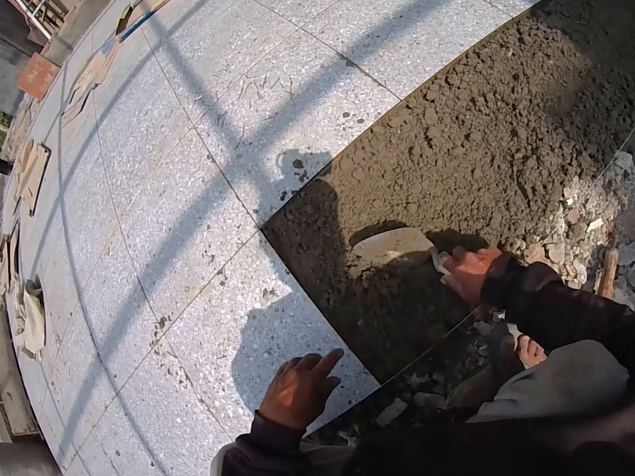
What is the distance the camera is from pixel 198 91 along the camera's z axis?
2.705 feet

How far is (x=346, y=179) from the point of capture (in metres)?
0.63

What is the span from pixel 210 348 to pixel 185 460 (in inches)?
16.37

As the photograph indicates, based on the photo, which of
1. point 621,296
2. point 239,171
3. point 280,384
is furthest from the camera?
point 239,171

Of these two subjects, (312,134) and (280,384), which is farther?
(312,134)

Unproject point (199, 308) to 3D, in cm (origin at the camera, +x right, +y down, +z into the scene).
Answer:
(-28.3, 16.5, 69.5)

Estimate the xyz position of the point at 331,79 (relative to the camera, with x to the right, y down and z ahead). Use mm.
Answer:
(21, -366, 658)

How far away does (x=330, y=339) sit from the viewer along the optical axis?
1.878 feet

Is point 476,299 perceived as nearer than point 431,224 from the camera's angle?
Yes

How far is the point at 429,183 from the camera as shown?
554 mm

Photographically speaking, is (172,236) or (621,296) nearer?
(621,296)

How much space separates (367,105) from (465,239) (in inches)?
13.45

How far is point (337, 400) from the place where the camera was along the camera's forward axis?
1.797 ft

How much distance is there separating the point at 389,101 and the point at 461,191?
0.796 ft

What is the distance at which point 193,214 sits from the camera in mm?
742

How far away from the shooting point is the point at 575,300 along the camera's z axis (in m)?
0.27

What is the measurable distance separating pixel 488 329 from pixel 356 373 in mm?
262

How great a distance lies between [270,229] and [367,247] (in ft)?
0.77

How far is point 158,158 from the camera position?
0.83 meters

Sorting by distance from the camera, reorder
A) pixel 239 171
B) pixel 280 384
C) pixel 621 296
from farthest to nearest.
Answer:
pixel 239 171 → pixel 621 296 → pixel 280 384

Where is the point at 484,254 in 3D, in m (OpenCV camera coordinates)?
(0.231, 0.024, 0.392)

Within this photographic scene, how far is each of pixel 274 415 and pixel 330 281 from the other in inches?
12.95

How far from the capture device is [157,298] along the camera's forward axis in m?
0.76
